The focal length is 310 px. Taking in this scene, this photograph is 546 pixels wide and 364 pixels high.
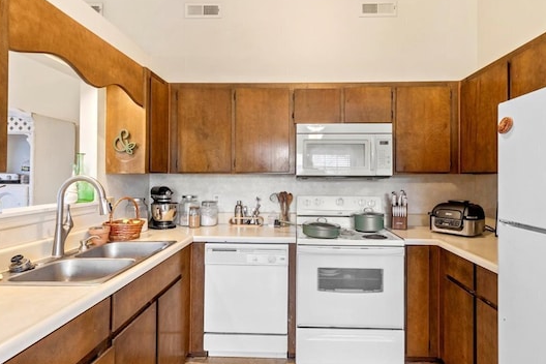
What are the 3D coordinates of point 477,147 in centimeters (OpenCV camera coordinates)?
(154, -26, 228)

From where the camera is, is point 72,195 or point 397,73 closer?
point 72,195

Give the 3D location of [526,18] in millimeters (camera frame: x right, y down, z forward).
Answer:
(1889, -1220, 2214)

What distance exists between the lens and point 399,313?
225 cm

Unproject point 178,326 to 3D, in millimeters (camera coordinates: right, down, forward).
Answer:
(-638, 976, 2178)

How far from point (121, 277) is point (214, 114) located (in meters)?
1.70

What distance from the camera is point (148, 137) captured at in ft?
8.03

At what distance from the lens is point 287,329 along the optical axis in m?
2.36

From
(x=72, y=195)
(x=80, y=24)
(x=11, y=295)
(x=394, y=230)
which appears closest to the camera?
(x=11, y=295)

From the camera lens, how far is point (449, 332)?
2.16 metres

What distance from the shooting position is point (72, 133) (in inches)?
105

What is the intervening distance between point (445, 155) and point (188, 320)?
2457 millimetres

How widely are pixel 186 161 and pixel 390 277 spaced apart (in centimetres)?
191

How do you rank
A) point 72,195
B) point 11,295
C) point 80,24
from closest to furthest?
point 11,295 < point 80,24 < point 72,195

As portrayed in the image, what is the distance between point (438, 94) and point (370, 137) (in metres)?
0.72

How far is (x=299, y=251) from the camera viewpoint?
2.33 m

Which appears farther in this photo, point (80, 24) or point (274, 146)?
point (274, 146)

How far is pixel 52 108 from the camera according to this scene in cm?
258

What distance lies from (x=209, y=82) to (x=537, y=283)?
2.71m

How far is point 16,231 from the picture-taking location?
1668mm

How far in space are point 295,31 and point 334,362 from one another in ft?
9.29

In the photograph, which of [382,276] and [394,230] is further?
[394,230]

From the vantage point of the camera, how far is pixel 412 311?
2304mm
